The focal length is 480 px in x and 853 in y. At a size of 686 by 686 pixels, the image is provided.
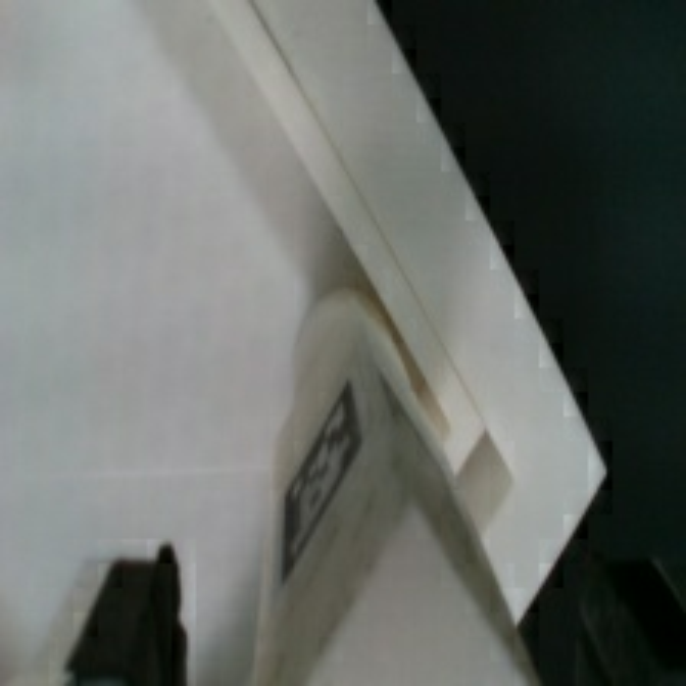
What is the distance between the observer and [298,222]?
145 mm

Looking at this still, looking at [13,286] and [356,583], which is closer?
[356,583]

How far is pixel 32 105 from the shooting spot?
133 millimetres

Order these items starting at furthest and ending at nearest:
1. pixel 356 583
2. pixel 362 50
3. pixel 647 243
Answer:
pixel 647 243 → pixel 362 50 → pixel 356 583

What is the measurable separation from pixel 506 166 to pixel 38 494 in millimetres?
155

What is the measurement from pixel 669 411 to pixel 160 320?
0.170 meters

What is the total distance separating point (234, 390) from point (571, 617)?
0.420 feet

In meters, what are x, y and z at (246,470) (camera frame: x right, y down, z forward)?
(-0.032, 0.024, 0.154)

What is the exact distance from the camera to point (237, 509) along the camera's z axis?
15.6 centimetres

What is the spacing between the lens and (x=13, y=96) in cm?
13.2

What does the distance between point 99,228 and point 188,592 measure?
0.070 meters

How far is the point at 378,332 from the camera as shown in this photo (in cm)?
12.3

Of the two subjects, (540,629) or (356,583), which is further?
(540,629)

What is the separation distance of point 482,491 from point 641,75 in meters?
0.089

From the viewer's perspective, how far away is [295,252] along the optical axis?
14.6cm

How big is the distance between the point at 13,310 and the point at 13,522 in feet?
0.124

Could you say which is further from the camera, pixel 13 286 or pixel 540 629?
pixel 540 629

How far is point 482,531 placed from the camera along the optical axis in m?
0.138

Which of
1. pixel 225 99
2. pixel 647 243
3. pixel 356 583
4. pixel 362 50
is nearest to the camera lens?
pixel 356 583

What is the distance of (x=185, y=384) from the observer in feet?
0.487

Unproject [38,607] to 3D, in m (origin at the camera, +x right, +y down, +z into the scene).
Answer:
(-0.098, 0.048, 0.153)

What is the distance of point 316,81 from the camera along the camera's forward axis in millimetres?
116

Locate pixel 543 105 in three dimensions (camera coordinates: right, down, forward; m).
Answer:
(0.060, -0.040, 0.149)
